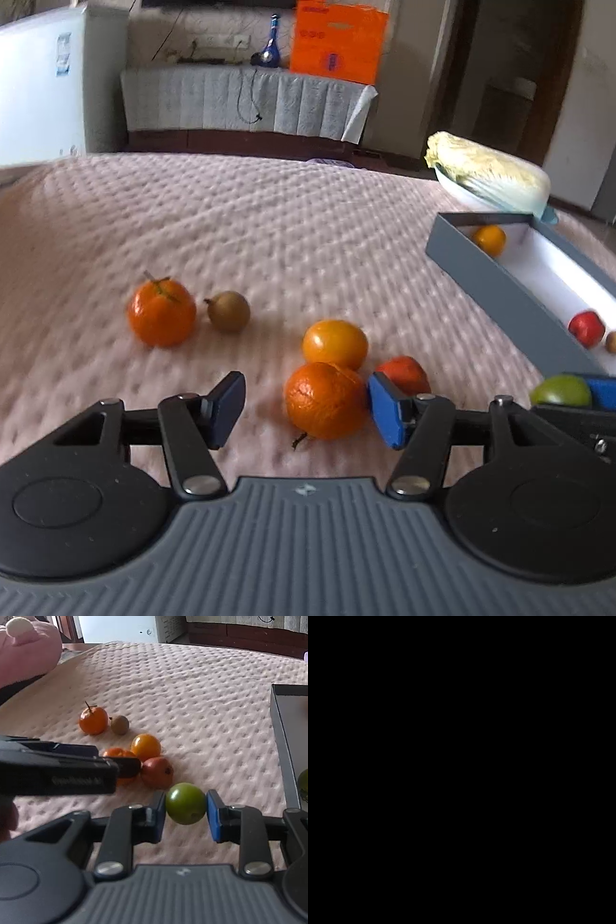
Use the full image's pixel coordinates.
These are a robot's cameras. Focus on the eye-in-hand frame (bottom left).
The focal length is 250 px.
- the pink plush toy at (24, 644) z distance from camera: 436mm
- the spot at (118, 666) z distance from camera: 484mm
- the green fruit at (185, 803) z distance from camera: 132mm
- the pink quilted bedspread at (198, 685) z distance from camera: 381mm
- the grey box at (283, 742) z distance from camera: 215mm
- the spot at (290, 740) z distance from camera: 254mm
